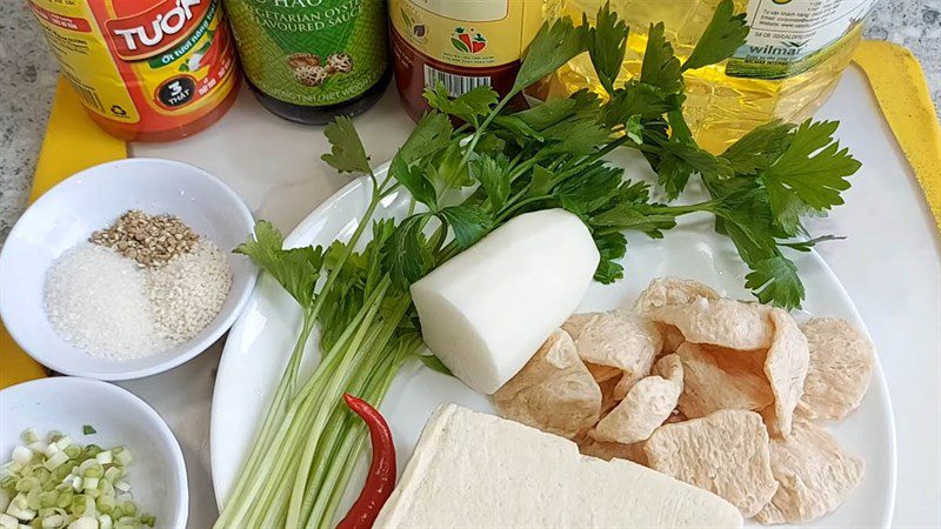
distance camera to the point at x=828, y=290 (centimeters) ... 54
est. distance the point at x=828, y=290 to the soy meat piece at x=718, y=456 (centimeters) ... 9
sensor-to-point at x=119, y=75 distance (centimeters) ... 55
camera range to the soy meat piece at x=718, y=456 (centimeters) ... 49
